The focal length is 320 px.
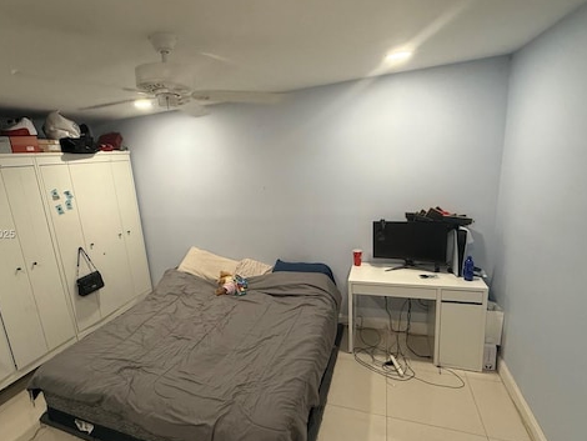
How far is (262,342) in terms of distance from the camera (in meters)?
2.27

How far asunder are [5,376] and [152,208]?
7.08 ft

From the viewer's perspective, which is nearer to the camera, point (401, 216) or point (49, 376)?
point (49, 376)

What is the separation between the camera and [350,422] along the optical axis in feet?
6.91

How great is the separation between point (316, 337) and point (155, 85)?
74.1 inches

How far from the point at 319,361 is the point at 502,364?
1.45m

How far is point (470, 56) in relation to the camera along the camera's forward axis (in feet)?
8.35

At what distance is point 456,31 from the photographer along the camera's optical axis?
1.95 metres

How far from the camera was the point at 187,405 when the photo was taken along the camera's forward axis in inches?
65.5

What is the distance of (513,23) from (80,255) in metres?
3.76

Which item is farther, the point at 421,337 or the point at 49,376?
the point at 421,337

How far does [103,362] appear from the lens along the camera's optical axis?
6.44 ft

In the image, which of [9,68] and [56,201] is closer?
[9,68]

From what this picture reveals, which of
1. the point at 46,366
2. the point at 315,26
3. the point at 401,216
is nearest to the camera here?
the point at 315,26

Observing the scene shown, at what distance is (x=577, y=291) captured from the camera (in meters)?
1.68

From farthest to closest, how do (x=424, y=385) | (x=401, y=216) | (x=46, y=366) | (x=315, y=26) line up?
(x=401, y=216)
(x=424, y=385)
(x=46, y=366)
(x=315, y=26)

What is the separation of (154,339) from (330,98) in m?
2.54

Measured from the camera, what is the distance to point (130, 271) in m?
3.60

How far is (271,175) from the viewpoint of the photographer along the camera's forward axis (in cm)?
325

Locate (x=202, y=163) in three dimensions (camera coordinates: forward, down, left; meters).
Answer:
(3.43, -0.63, 1.02)

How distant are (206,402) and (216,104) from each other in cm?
271

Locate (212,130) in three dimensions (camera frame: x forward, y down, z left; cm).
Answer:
(332, -95, 88)

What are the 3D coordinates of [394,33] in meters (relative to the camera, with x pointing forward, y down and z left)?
(1.83, -1.00, -0.52)
